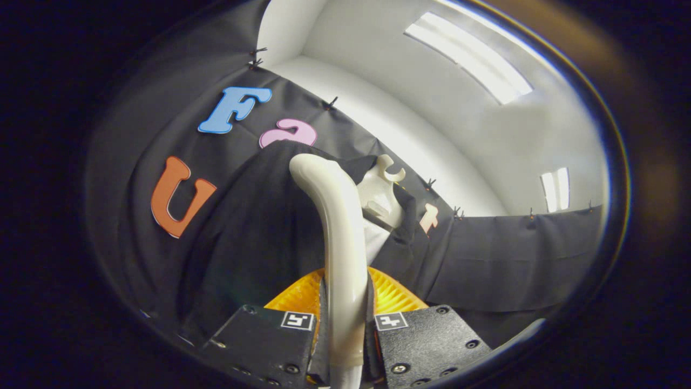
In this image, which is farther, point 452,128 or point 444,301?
point 452,128

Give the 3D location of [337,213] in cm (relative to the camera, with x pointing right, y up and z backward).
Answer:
(-0.9, -0.9, -12.2)

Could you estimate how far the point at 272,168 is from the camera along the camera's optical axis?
210 millimetres

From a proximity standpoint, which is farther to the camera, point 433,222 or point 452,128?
point 452,128

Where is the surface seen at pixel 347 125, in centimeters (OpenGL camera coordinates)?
(-1.2, 43.8, -80.8)

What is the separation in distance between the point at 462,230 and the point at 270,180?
127.3 cm

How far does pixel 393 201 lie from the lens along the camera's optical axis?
318 mm

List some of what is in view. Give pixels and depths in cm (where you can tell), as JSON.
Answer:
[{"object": "dark garment", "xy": [253, 232], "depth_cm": 17.5}, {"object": "cream garment steamer", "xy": [337, 237], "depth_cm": 11.5}, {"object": "black cloth wall", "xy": [513, 259]}, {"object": "white mannequin form", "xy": [378, 205], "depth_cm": 28.6}, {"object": "white ceiling", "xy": [432, 108], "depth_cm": 134.7}]

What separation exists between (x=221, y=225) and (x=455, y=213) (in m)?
1.410

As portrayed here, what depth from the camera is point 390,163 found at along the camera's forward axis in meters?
0.313

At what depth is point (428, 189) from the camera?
106.0cm

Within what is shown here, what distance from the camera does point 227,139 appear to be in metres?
0.556

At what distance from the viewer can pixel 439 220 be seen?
1074mm

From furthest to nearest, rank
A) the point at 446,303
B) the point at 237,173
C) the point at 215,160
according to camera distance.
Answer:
the point at 446,303, the point at 215,160, the point at 237,173

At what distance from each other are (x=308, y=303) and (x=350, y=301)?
27mm

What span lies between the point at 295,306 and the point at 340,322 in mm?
33

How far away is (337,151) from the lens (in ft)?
2.457

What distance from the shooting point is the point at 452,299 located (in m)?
0.780
